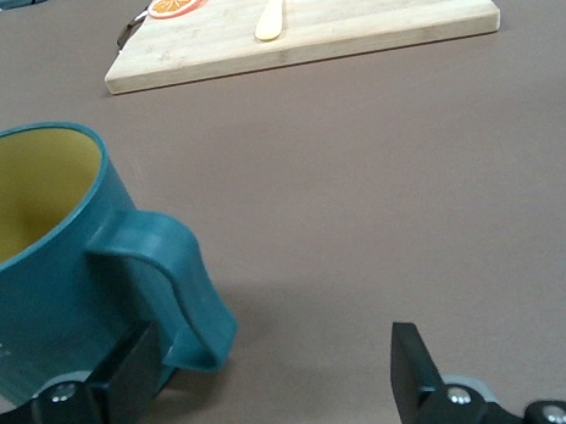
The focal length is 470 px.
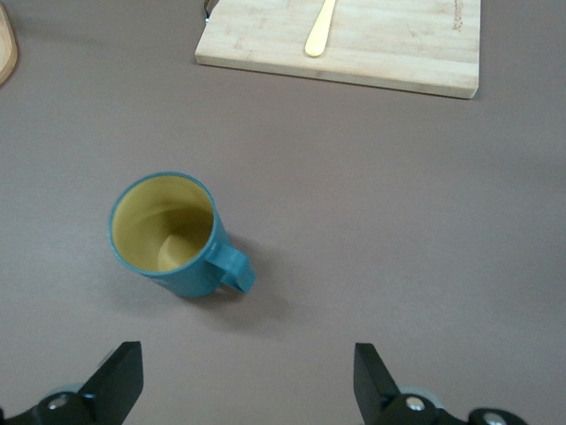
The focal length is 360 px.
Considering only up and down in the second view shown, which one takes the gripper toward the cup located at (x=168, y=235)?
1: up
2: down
1
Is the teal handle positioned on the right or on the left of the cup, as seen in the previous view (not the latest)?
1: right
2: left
1
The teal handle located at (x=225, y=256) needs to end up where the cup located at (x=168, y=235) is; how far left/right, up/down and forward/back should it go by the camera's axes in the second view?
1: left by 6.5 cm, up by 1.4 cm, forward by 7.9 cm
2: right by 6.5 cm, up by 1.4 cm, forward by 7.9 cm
1
